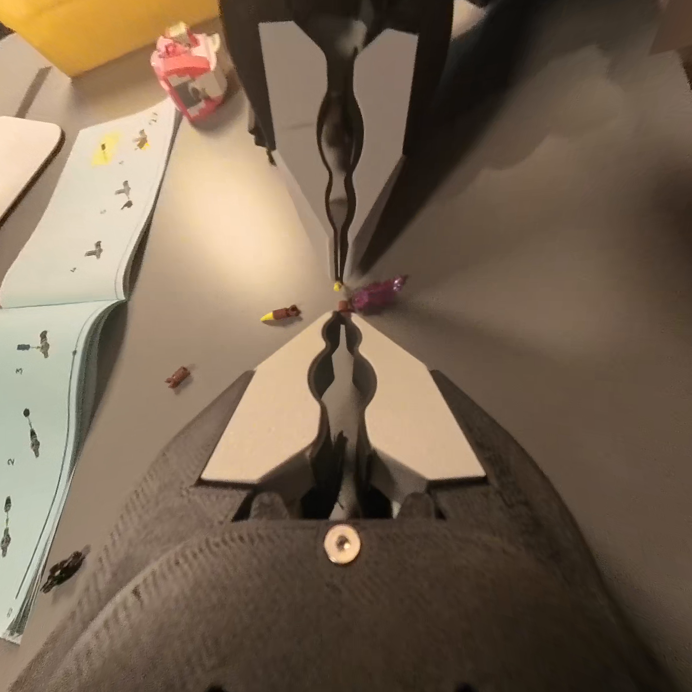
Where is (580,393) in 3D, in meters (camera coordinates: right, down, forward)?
(0.098, 0.020, 0.121)

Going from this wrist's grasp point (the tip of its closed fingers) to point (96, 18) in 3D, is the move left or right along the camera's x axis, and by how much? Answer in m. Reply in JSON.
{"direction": "left", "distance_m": 0.243}

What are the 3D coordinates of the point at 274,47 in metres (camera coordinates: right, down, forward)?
(-0.028, -0.116, 0.113)

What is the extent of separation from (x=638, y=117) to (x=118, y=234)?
33.5 centimetres

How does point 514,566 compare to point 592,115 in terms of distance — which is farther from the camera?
point 592,115

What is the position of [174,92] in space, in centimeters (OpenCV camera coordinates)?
(-13.5, -19.9, 22.8)

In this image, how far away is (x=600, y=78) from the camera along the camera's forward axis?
6.43 inches

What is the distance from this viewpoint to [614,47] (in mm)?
167

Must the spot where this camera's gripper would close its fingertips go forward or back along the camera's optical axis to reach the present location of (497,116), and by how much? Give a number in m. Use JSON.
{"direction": "forward", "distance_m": 0.021}

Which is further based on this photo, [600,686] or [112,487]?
[112,487]

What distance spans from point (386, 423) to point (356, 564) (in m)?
0.034

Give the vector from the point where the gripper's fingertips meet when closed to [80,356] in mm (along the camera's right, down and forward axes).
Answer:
(-163, 22, 25)

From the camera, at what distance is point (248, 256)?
0.621 feet

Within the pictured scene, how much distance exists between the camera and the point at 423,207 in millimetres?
167

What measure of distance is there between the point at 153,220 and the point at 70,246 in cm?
7.5

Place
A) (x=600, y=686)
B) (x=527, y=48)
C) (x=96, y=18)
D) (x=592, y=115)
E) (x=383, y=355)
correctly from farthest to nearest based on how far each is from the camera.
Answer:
(x=96, y=18)
(x=527, y=48)
(x=592, y=115)
(x=383, y=355)
(x=600, y=686)

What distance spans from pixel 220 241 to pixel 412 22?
0.497ft

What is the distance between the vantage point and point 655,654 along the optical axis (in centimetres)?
9.4

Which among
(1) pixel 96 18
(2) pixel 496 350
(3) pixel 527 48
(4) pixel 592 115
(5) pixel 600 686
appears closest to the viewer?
(5) pixel 600 686

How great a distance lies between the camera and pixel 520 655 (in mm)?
39

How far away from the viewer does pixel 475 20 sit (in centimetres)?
20.0

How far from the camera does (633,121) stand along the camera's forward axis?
0.495 ft

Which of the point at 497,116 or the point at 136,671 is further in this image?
the point at 497,116

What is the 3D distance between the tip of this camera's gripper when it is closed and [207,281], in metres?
0.104

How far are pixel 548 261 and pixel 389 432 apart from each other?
4.98 inches

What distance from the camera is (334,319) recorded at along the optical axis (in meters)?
0.126

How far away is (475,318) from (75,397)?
233 mm
